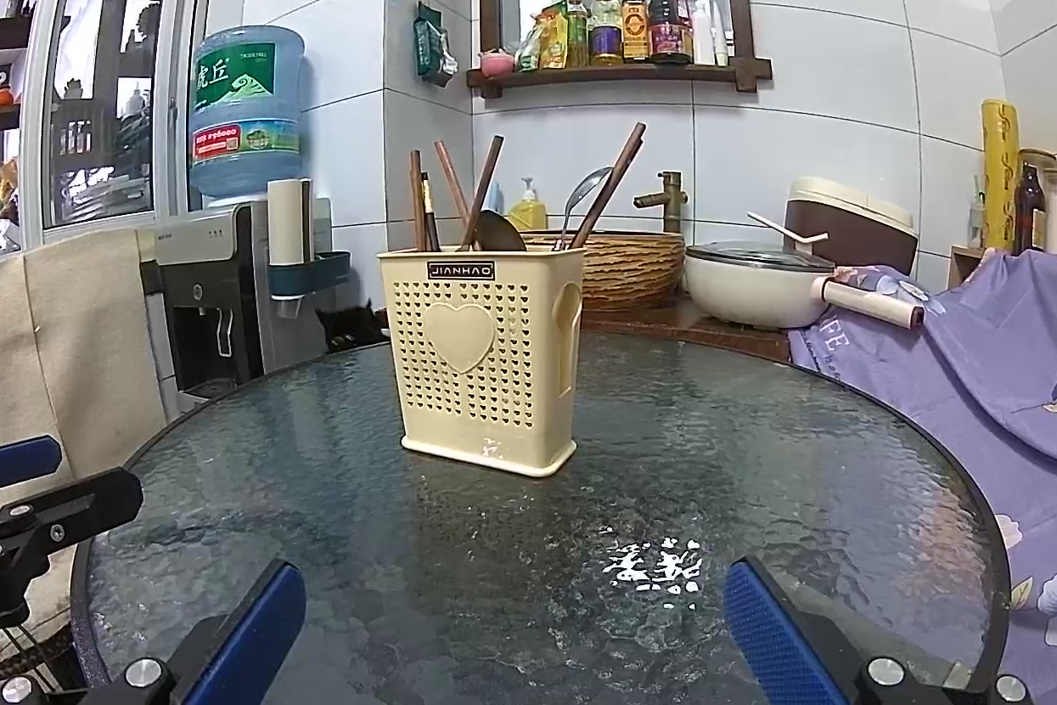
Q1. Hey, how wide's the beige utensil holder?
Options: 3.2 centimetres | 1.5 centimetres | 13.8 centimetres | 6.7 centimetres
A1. 13.8 centimetres

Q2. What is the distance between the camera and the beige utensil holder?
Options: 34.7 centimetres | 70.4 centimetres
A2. 34.7 centimetres

